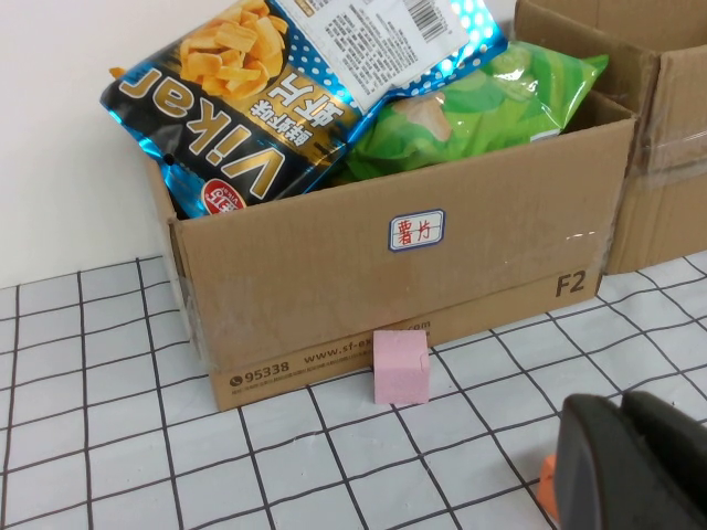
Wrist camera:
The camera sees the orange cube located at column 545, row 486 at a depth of 0.367 m.
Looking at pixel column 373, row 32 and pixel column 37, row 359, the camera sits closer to pixel column 373, row 32.
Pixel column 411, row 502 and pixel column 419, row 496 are 0.006 m apart.
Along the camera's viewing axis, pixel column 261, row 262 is 0.375 m out.
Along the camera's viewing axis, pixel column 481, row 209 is 0.415 m out.
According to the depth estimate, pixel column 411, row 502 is 0.377 m from the camera.
